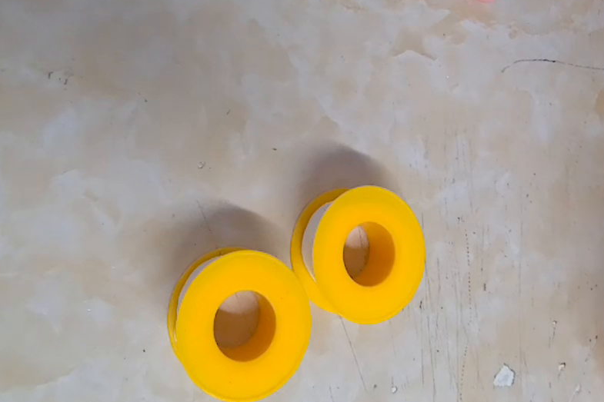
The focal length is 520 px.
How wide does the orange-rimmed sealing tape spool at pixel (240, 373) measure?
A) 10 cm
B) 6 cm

B

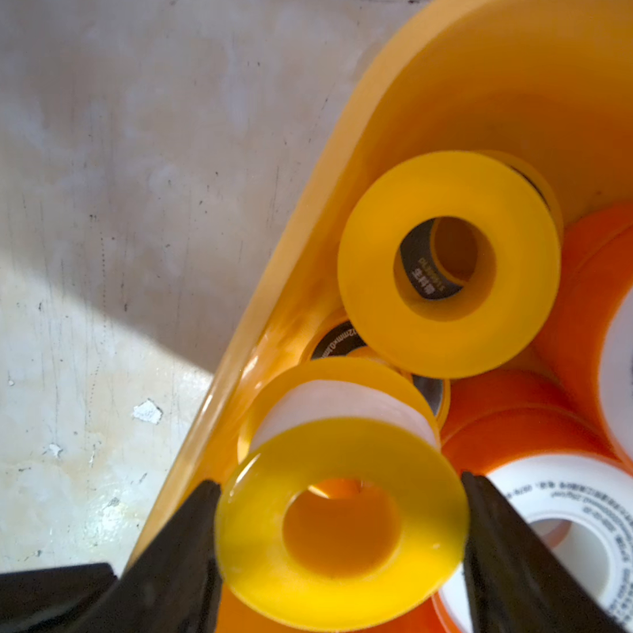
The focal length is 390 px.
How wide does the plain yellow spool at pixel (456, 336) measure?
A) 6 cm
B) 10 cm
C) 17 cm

A

